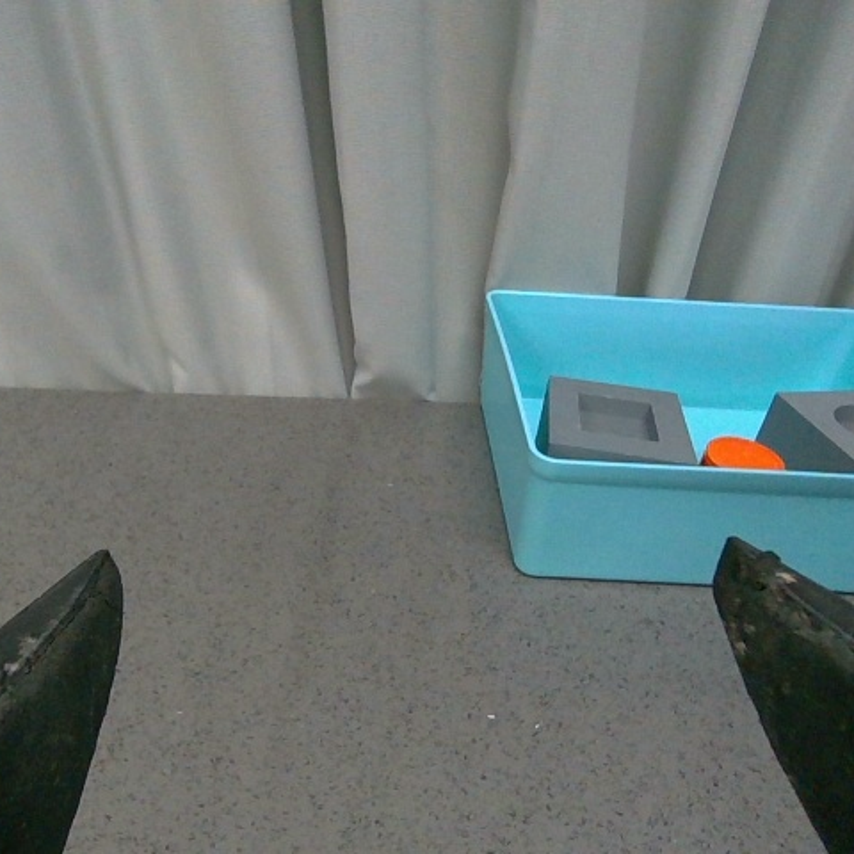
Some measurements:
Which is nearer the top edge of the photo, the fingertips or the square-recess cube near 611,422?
The square-recess cube near 611,422.

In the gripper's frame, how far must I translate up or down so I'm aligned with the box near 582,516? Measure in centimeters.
Down by 18.8 centimeters.

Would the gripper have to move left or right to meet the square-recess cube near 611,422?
Right.

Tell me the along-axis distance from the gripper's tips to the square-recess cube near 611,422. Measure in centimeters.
~34.6 centimeters.

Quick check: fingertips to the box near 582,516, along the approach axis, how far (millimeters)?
~267 millimeters.

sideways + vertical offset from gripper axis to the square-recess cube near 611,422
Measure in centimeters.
Right by 17.4 centimeters, down by 16.7 centimeters.

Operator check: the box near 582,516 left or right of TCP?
Right.

